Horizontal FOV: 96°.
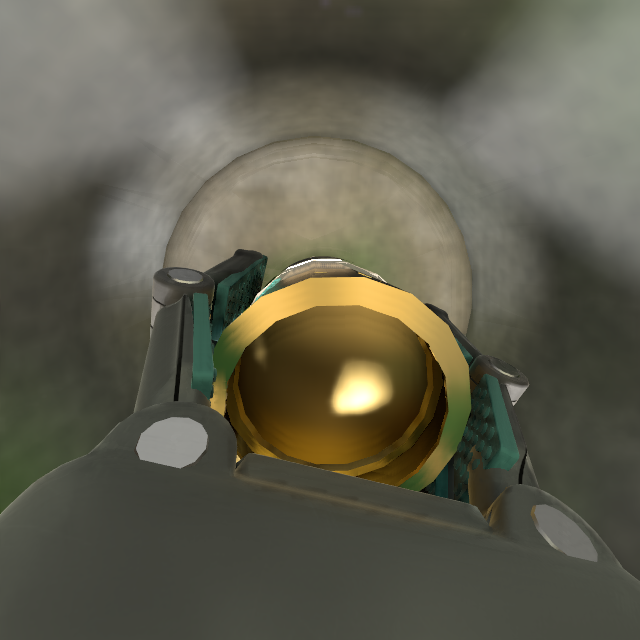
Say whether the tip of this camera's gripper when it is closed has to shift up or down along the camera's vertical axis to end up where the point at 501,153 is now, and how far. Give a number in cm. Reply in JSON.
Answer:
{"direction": "up", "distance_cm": 7.4}

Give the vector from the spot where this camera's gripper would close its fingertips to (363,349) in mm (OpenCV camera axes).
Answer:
(10, 0, -41)

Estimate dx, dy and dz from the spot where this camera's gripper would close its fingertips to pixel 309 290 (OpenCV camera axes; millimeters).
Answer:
(-6, -15, -63)

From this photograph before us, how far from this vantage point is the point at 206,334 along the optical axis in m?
0.061

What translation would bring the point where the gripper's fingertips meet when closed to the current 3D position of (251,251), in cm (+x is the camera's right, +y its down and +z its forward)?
(-3.2, -3.7, -0.9)

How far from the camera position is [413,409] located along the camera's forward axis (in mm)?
93

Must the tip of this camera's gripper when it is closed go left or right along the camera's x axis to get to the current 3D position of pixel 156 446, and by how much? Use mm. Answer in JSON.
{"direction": "left", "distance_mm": 24}

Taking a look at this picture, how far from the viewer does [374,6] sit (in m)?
0.077

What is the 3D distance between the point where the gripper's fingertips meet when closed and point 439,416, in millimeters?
56

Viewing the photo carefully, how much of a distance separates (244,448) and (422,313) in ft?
0.221

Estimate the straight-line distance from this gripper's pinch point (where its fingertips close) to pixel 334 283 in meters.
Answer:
0.065

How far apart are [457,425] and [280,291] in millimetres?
58

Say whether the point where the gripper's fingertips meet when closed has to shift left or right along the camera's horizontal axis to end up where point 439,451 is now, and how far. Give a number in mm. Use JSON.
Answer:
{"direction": "right", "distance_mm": 29}

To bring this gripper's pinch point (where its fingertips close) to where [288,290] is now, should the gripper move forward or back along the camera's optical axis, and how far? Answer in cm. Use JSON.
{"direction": "back", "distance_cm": 6.2}

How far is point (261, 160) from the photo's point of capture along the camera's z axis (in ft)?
0.568

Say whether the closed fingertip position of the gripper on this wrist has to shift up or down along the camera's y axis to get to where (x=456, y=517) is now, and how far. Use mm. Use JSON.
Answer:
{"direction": "down", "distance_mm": 21}

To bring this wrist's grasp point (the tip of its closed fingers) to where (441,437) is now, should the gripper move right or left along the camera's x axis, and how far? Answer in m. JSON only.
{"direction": "right", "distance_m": 0.029}

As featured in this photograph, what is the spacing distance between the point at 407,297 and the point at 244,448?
0.221 feet

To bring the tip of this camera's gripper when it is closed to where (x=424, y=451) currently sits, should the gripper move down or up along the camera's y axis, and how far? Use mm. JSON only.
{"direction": "down", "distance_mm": 32}

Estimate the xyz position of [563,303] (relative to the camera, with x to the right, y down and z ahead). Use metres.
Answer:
(0.104, -0.007, 0.123)
